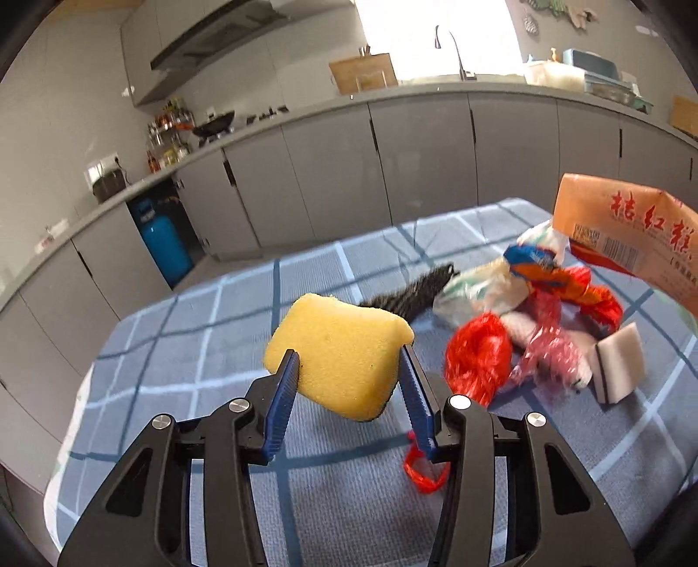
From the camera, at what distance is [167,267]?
147.4 cm

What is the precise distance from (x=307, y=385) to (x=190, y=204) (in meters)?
1.800

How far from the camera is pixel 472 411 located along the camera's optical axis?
7.0cm

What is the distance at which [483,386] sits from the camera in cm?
15.7

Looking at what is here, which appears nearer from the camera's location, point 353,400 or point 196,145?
point 353,400

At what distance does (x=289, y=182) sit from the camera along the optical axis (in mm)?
1270

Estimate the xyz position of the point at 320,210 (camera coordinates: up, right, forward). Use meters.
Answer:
(0.390, -0.125, 1.332)

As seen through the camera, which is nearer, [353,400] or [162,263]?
[353,400]

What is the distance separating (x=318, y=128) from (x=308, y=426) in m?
1.198

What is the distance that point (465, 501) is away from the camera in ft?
0.131

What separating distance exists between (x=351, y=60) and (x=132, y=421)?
1709mm

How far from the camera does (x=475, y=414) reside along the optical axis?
68mm

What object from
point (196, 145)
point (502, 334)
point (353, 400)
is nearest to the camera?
point (353, 400)

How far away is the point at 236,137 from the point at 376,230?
0.887 metres

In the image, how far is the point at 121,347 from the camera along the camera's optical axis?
0.356 meters

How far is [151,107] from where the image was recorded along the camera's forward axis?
4.724 ft

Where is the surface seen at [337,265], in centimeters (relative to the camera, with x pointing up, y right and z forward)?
(3.0, -1.1, 38.6)

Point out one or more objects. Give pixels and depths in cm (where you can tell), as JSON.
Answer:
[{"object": "white sponge", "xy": [619, 369]}, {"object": "clear bag", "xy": [470, 290]}, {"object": "yellow sponge", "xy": [338, 350], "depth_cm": 11.5}, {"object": "blue checked tablecloth", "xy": [218, 314], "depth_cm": 36.2}]
